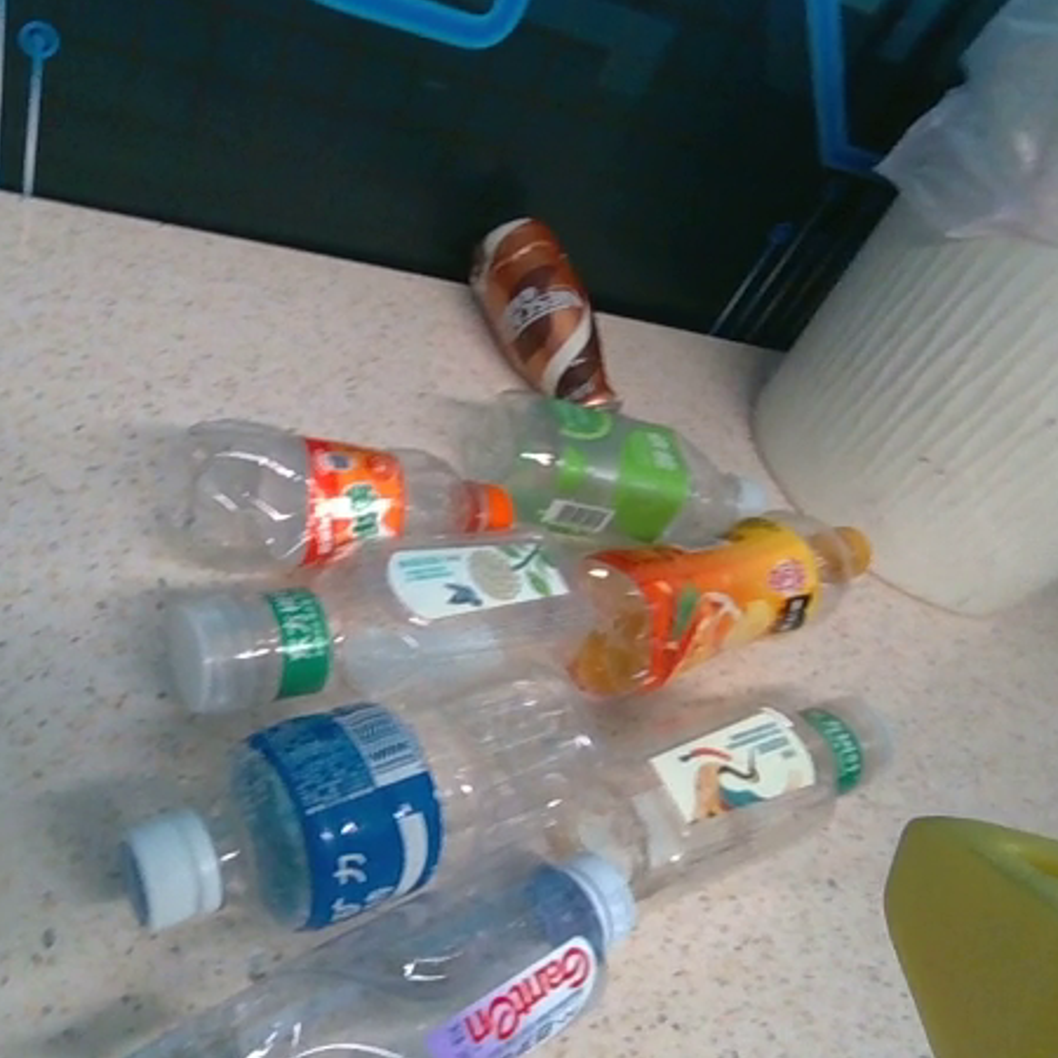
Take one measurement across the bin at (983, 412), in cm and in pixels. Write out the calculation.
Physical size ≈ 30.0 cm
Edge pixels: (961, 85), (961, 612)
Size in the image = 612 − 85 = 527 px
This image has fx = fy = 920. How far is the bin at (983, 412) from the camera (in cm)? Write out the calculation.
Depth = focal length × physical size ÷ size in the image = 920 × 30.0 ÷ 527 = 52.4 cm
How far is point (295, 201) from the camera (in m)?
0.553
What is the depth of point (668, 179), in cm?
60.4
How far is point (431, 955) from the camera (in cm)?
26.4
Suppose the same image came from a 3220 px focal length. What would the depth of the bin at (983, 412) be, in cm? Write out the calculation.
Depth = focal length × physical size ÷ size in the image = 3220 × 30.0 ÷ 527 = 183.3 cm
